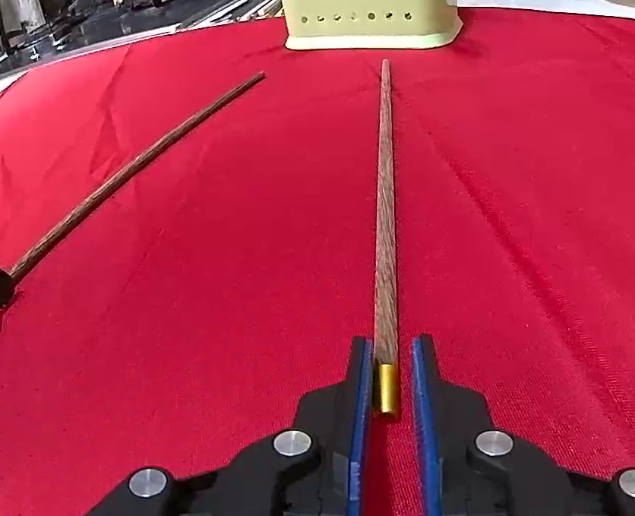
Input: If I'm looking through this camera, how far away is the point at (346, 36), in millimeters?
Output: 336 millimeters.
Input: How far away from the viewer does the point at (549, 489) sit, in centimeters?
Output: 6.2 centimeters.
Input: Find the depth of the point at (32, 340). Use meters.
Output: 0.174 meters.
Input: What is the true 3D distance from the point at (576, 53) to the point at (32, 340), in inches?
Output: 14.6 inches.
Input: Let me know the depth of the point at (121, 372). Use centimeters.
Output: 15.3 centimeters.
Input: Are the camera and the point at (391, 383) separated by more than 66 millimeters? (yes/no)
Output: Yes.
